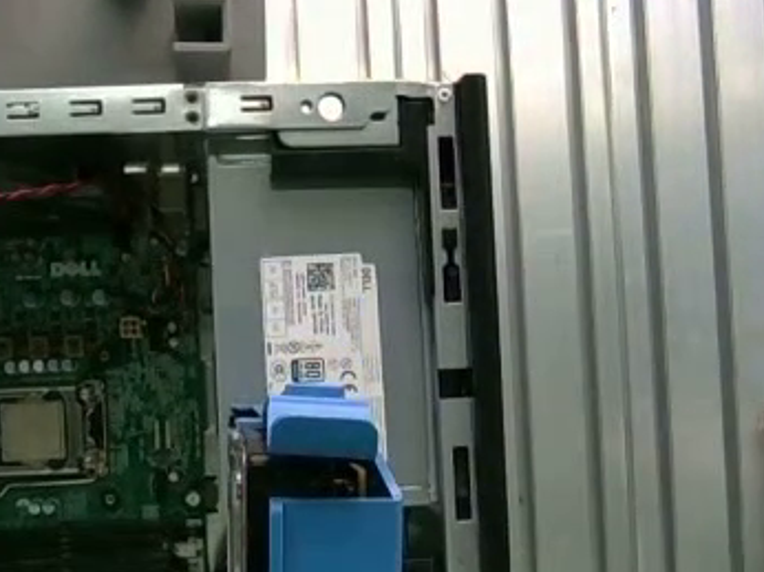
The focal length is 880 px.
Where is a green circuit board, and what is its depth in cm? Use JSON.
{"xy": [12, 425], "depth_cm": 44.9}
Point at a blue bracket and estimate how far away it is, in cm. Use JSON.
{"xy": [334, 546], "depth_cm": 12.8}
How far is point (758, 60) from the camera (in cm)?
49.5
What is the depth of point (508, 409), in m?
0.480
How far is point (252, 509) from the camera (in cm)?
13.3
